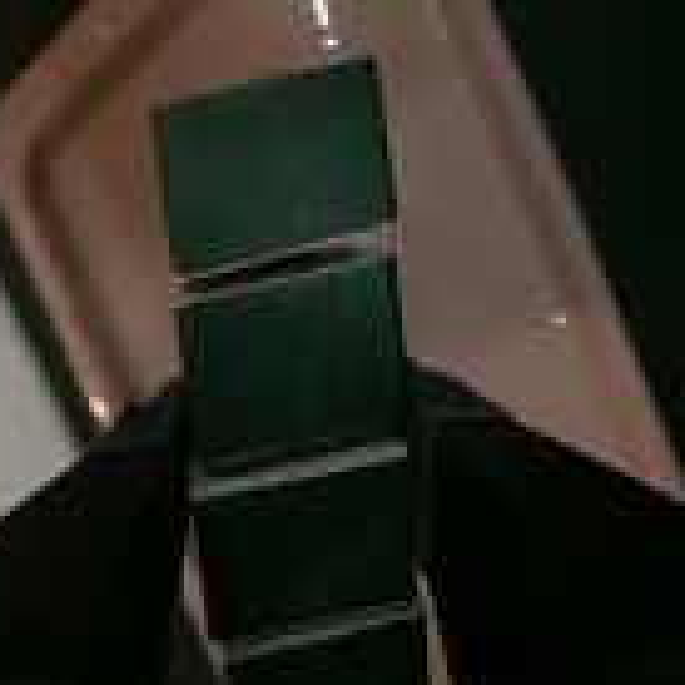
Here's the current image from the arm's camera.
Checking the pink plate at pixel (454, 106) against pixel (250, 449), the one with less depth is pixel (250, 449).
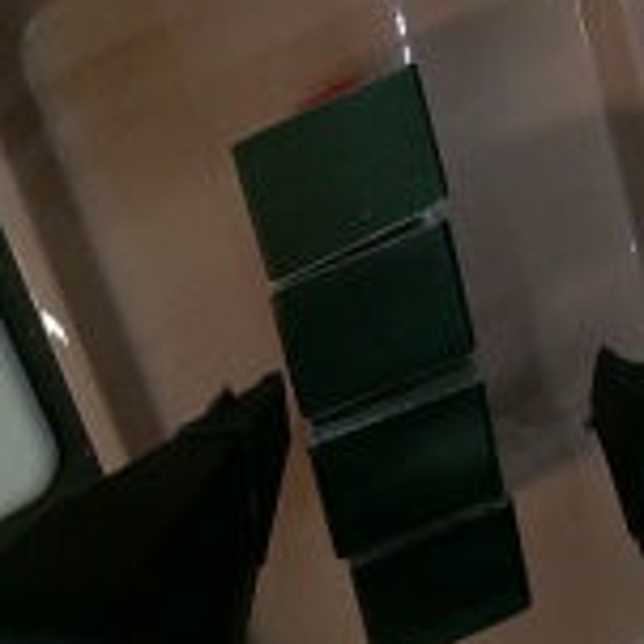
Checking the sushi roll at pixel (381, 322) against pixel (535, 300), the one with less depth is the sushi roll at pixel (381, 322).
